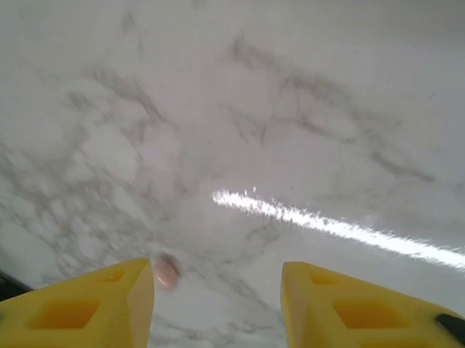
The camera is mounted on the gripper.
- Measured only along the gripper's pointing direction, how far away from the fingertips is the earbud?
- approx. 13.3 centimeters
- Is the earbud left or right of the gripper, and by how much?
- left by 3.8 centimeters
